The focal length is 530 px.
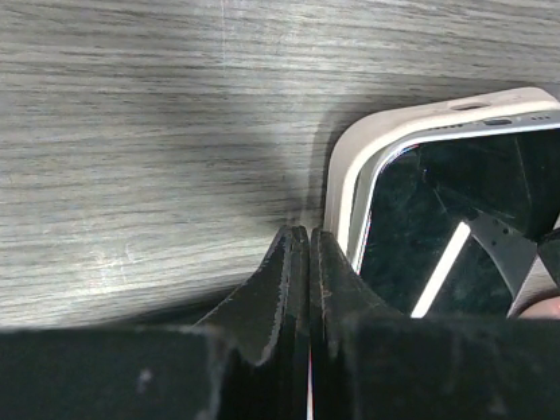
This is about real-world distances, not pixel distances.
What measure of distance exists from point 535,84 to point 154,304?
129mm

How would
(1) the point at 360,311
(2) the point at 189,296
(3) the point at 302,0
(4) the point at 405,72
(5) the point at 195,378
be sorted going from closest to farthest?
(5) the point at 195,378
(1) the point at 360,311
(3) the point at 302,0
(4) the point at 405,72
(2) the point at 189,296

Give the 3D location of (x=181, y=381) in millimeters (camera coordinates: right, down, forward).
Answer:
(-6, 10, 33)

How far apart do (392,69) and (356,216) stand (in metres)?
0.04

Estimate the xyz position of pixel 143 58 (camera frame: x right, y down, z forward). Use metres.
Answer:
(-0.028, -0.031, 0.107)

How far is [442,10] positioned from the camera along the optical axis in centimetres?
12.1

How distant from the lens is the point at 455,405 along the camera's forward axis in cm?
3.1

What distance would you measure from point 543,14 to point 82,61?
0.374ft

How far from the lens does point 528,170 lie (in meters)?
0.15

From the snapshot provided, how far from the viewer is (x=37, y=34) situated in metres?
0.10

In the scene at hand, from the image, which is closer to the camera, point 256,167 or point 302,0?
point 302,0

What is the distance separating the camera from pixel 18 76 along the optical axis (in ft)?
0.33

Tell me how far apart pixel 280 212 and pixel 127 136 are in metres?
0.05

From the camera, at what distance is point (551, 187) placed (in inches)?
6.05

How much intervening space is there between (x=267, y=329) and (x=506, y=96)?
106 millimetres

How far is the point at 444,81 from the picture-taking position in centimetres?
13.7

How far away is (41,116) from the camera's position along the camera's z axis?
0.11 m

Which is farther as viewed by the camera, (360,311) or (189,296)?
(189,296)

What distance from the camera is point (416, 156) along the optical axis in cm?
13.3

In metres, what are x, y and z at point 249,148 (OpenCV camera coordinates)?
(-0.007, -0.015, 0.131)

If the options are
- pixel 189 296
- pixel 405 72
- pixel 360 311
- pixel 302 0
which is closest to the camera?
pixel 360 311

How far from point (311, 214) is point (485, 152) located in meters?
0.05

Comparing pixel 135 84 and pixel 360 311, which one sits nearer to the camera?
pixel 360 311
